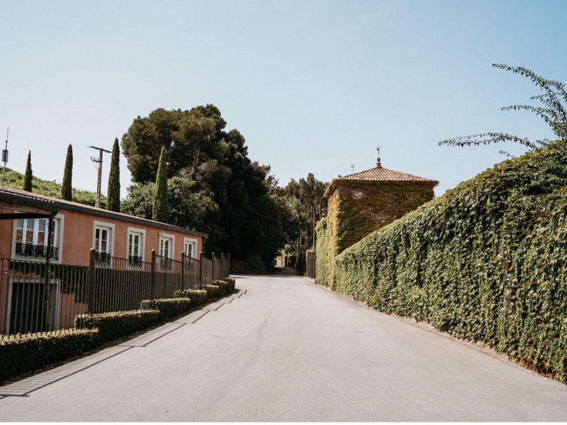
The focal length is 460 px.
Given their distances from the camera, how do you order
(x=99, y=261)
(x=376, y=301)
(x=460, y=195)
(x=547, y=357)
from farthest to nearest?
(x=376, y=301), (x=99, y=261), (x=460, y=195), (x=547, y=357)

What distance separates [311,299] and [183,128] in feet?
92.9

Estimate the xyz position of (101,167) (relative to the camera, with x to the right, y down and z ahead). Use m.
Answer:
(-14.66, -3.63, 36.48)

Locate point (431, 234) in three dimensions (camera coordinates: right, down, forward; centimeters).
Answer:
(382, 58, 1190)

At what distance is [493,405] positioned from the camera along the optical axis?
5320mm

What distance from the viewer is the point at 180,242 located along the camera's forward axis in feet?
81.4

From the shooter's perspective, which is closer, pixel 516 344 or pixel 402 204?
pixel 516 344

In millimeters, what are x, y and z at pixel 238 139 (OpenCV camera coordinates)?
(-5239, -8520, 53222)

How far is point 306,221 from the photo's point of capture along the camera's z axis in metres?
68.1

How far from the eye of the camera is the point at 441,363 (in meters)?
7.64

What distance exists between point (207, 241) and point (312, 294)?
66.6 ft

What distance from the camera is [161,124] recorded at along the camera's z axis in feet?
149

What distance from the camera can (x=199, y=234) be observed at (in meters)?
27.0

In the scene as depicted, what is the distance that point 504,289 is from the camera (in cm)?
815

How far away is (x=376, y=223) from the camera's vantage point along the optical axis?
100 feet

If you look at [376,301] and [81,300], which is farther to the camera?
[376,301]

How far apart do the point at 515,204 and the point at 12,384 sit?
849 cm

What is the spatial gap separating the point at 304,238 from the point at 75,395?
67563mm

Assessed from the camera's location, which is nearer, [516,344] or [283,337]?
[516,344]

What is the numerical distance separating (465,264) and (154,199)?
30.6m

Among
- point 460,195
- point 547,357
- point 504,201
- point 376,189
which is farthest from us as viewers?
point 376,189

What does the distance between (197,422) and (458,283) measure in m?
7.25

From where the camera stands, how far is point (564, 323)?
6380 millimetres
